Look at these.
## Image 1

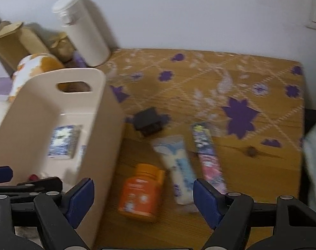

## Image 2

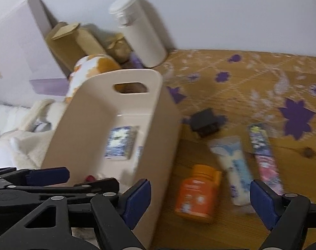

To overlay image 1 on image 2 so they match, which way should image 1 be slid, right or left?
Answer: right
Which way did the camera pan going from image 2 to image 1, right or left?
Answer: right
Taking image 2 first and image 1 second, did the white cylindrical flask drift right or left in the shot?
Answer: left
